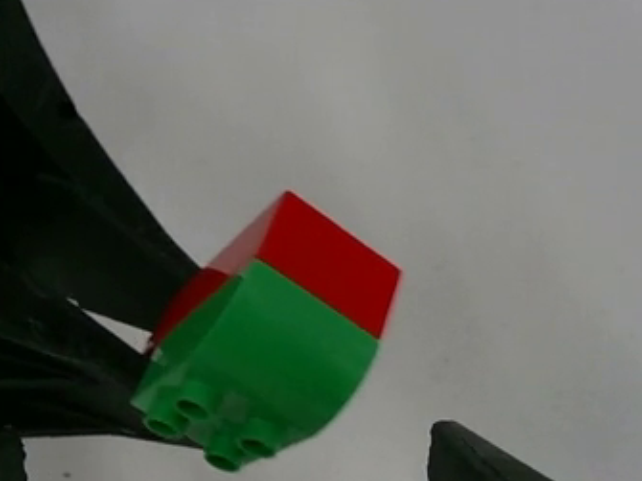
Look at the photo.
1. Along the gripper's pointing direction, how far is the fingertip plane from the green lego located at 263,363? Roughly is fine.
Around 0.01 meters forward.
